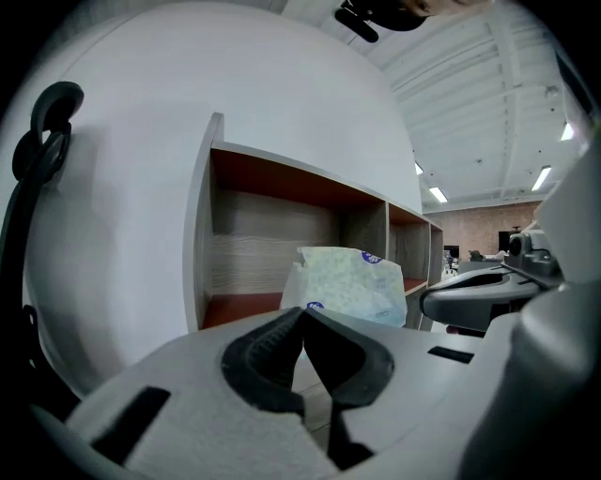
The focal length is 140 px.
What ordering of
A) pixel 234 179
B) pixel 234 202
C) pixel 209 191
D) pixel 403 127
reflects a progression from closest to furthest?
pixel 209 191
pixel 234 179
pixel 234 202
pixel 403 127

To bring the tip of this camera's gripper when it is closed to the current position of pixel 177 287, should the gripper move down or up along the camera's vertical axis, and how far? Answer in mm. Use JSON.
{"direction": "down", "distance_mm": 31}

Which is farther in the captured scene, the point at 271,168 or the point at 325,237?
the point at 325,237

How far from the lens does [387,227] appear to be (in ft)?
0.820

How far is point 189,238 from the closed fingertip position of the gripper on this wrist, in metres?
0.125

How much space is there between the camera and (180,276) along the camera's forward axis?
0.202m

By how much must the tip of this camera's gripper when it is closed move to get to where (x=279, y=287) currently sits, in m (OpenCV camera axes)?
(-0.055, 0.047, 0.178)

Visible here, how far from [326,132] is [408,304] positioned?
64.0 centimetres

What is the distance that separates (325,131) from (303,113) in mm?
79

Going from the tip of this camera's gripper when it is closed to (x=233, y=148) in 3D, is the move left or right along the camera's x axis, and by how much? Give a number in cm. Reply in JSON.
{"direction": "left", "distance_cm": 8.1}

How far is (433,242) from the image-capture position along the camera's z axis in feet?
1.726

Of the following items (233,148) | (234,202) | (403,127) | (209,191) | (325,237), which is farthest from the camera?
(403,127)

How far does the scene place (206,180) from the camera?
132 mm

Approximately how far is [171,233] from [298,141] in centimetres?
33.8

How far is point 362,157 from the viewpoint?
41.6cm

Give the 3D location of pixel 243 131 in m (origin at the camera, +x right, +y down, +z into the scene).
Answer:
(-0.124, -0.233, 0.248)

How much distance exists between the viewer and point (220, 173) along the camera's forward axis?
0.580 ft

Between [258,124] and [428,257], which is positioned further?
[428,257]

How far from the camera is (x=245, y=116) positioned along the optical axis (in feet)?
0.811

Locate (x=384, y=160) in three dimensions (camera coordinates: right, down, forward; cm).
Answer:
(33.6, -32.3, 48.4)

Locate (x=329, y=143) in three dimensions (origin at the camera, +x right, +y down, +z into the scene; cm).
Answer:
(7.8, -27.2, 35.2)

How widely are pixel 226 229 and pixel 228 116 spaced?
251 mm

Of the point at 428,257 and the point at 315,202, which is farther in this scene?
the point at 428,257

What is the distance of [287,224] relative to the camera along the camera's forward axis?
298 millimetres

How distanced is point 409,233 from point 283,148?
502 mm

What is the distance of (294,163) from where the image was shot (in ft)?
0.526

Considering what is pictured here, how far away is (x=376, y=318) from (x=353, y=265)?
0.062 metres
